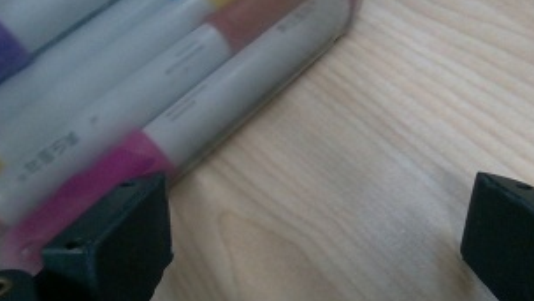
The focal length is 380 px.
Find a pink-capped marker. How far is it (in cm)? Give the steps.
Location: (158, 148)
Endpoints: (162, 113), (194, 155)
Apparent size = sqrt((194 - 162)**2 + (155 - 113)**2) = 53 px
True size ~ 1.5 cm
Depth = focal length * true size / apparent size = 380 * 1.5 / 53 = 10.8 cm
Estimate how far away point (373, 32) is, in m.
0.147
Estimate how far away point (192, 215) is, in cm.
11.5
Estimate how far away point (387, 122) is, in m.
0.127
